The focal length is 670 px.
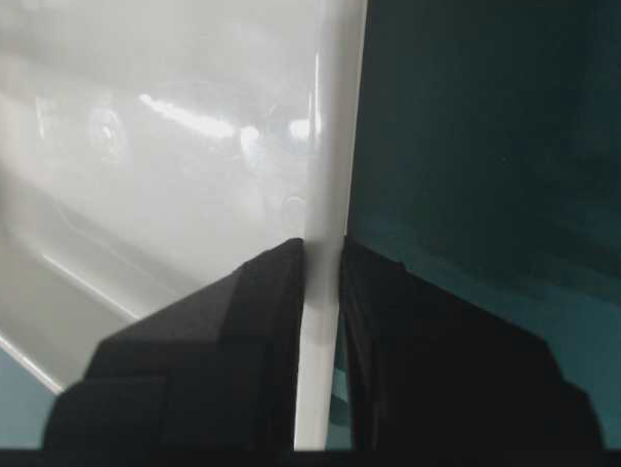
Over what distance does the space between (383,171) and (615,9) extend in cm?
6.8

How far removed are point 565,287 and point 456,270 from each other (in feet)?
0.092

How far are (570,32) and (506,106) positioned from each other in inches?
0.81

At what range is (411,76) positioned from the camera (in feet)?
0.540

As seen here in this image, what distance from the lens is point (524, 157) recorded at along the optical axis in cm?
15.4

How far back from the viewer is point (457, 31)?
0.505 ft

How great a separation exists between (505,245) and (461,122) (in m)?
0.032

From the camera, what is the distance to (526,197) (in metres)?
0.157

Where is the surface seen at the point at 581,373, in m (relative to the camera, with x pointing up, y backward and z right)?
(-0.034, -0.163, 0.067)

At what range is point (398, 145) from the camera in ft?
0.570

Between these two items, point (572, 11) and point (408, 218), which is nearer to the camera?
point (572, 11)

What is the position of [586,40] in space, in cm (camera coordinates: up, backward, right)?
(4.0, -13.8, 5.7)

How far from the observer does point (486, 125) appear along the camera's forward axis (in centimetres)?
15.7

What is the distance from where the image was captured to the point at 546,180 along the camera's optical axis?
0.153 m

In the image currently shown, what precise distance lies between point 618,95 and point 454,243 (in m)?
0.054

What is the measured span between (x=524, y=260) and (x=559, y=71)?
1.79 inches

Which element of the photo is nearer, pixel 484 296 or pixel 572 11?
pixel 572 11

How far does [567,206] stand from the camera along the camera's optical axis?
0.498ft

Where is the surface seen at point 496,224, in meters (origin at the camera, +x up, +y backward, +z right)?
(0.002, -0.164, 0.046)

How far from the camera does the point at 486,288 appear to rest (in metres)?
0.171
